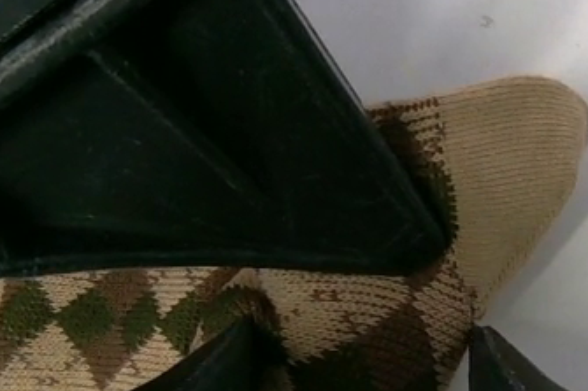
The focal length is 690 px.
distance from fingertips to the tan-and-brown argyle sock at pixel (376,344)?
4 millimeters
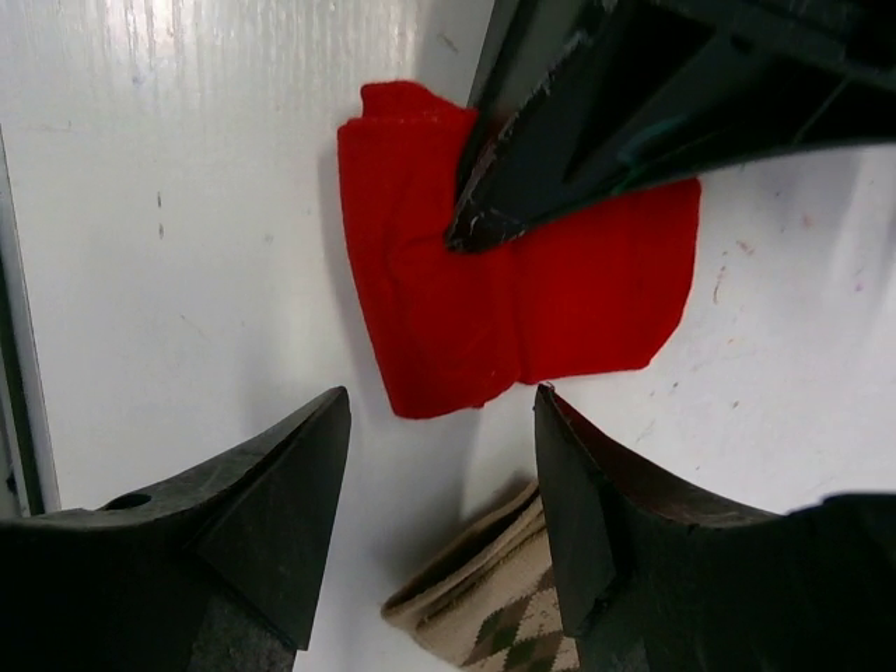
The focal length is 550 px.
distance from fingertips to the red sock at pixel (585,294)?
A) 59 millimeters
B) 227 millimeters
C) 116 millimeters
A) 59 millimeters
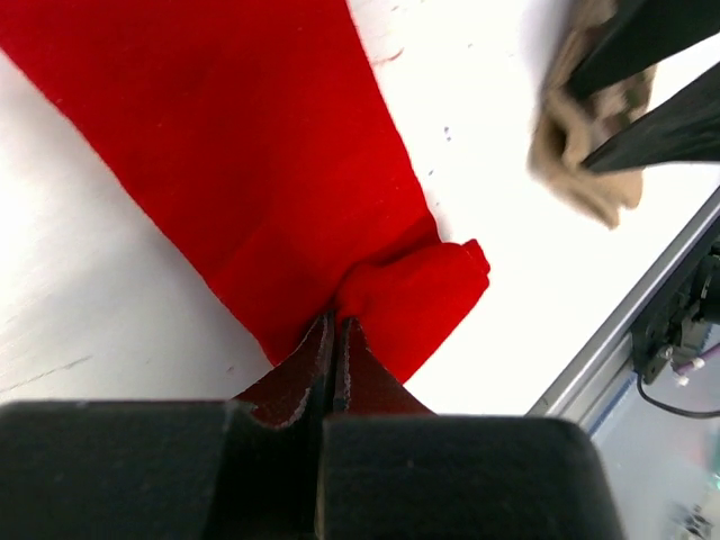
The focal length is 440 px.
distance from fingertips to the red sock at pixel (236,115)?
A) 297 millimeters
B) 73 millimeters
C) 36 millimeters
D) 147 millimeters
B) 73 millimeters
